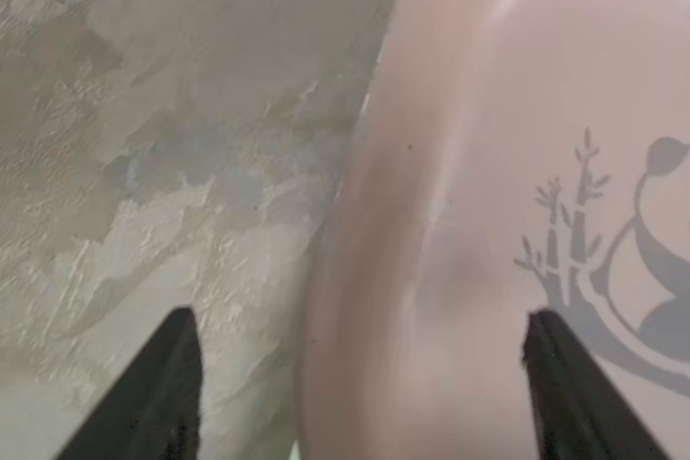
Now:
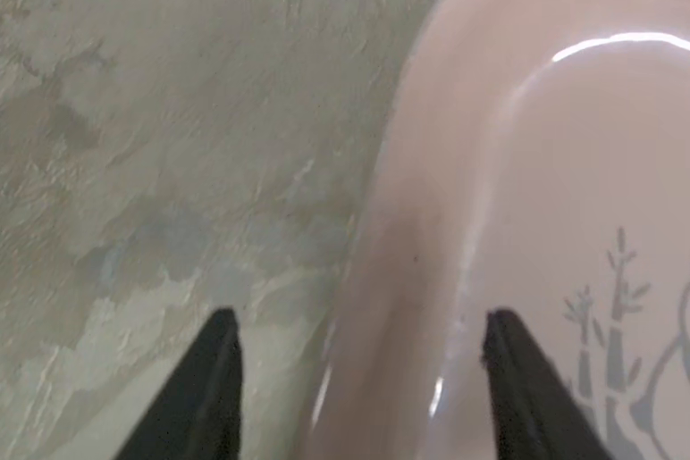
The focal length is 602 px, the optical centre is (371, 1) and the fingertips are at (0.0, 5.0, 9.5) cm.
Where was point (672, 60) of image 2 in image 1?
out of view
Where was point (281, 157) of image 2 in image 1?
[288, 78]
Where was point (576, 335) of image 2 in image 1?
[545, 216]
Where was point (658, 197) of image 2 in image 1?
[620, 101]
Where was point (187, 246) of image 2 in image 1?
[203, 156]
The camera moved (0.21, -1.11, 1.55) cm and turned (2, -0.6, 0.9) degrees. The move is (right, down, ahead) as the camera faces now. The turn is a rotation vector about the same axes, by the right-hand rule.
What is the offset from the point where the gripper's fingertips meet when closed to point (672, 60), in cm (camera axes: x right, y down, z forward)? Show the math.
Match in image 1: out of view, so can't triangulate
Estimated depth ≈ 13.1 cm
Right of the camera = (x - centre x) · depth / focal length = (672 - 371) · 13.1 / 602 = 6.5 cm
Down from the camera = (y - centre y) · depth / focal length = (60 - 1) · 13.1 / 602 = 1.3 cm
From the fingertips = (right, down, depth) - fingertips = (6.5, 1.3, 13.1) - (0.0, 5.0, 9.5) = (6.5, -3.7, 3.6) cm
Between the fingers? no
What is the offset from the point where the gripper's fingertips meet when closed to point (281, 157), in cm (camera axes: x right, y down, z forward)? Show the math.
Match in image 1: (288, 78)
Lens distortion: small
Corrected for the turn = (288, 78) rotated by (-2, 0.6, -0.9) degrees = (295, 101)
Shift in y = 101 - 157 = -56 px
Pixels from centre = 101 - 1 = 100 px
Depth = (focal length · move down - pixels from centre · move ahead) / shift = (602 · (-1.11) - 100 · 1.55) / (-56) = (-668.22 - 155) / (-56) = -823.22 / (-56) = 14.7 cm
Right of the camera ≈ -2.2 cm
Down from the camera ≈ 3.6 cm
From the fingertips = (right, down, depth) - fingertips = (-2.2, 3.6, 14.7) - (0.0, 5.0, 9.5) = (-2.2, -1.4, 5.2) cm
Between the fingers? no
